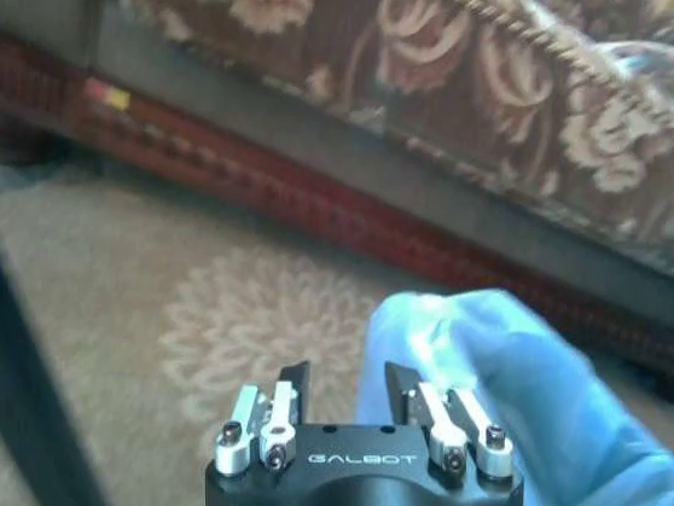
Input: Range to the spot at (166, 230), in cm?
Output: 67.8
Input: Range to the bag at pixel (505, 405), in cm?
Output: 34.1
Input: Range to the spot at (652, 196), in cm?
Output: 69.5
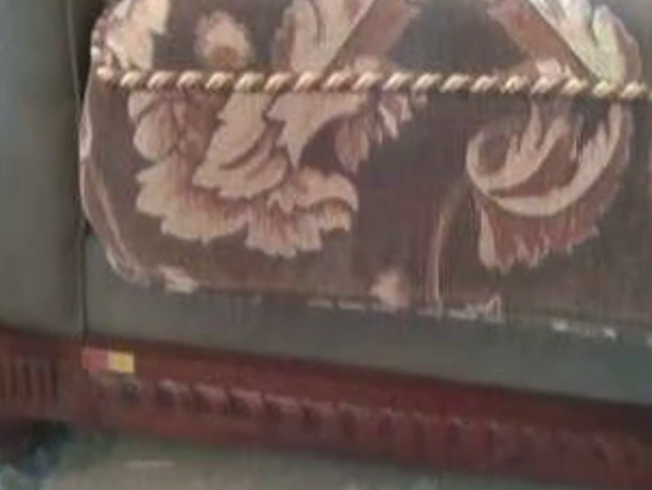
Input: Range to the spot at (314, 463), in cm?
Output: 88.7
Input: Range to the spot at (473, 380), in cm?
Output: 76.5
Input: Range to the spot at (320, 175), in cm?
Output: 59.9
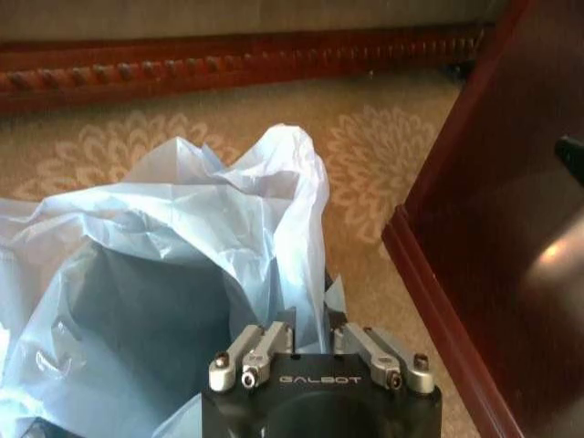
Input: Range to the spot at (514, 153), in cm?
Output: 39.1
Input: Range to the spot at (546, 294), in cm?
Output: 37.7
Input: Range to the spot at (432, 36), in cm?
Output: 83.6
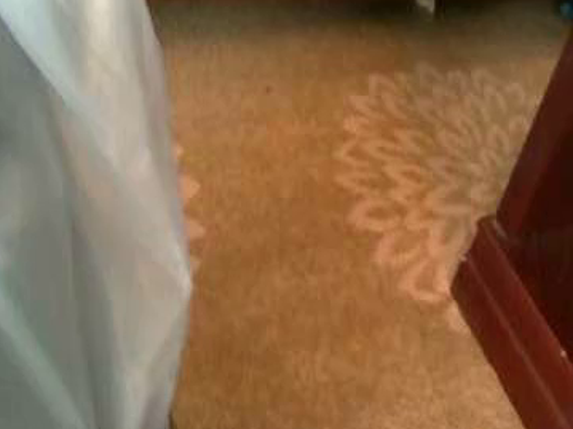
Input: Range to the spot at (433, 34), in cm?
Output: 85.2
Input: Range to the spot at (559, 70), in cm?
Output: 40.0
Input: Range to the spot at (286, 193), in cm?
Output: 56.7
